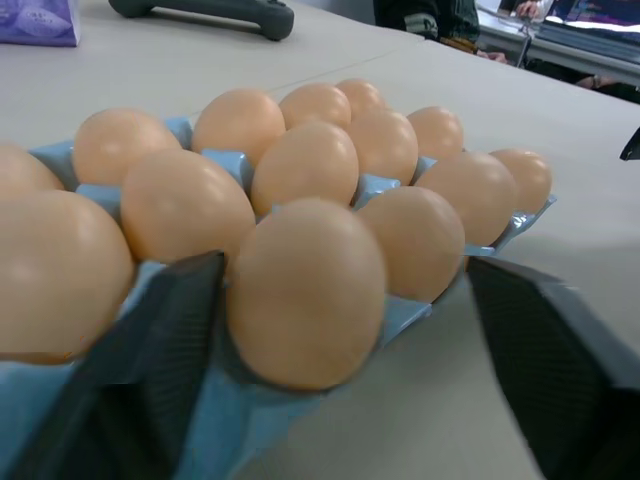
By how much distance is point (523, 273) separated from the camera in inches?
3.17

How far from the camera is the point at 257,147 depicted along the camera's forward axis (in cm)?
17.5

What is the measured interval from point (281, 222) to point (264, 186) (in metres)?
0.071

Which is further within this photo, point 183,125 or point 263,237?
point 183,125

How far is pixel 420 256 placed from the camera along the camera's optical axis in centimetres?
11.9

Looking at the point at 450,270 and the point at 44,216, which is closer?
the point at 44,216

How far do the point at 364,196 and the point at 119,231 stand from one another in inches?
3.76

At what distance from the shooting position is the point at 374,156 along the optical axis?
0.187 metres

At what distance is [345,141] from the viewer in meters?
0.167

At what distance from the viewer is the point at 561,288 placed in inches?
2.89

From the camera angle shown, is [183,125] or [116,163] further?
[183,125]

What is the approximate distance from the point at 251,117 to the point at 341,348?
122mm

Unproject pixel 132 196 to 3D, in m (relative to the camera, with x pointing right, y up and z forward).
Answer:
(-0.054, 0.013, 0.114)

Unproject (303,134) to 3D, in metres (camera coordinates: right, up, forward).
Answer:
(-0.006, 0.044, 0.161)

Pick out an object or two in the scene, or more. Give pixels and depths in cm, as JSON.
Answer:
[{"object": "egg", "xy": [305, 290], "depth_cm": 8.2}]

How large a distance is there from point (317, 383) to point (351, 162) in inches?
4.02

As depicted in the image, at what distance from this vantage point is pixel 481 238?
0.166 metres

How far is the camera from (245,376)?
91mm
